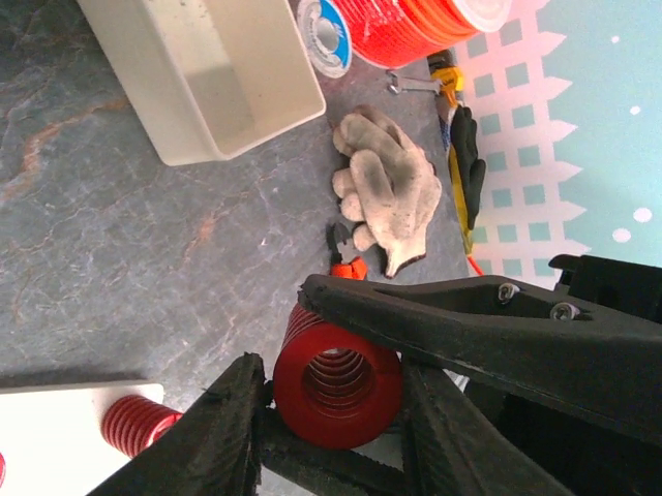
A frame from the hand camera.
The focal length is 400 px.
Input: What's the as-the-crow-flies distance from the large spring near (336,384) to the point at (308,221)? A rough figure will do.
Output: Just about 0.29 metres.
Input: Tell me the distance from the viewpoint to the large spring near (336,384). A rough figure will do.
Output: Around 0.10 metres.
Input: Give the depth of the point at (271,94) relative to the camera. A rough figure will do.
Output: About 0.31 metres.
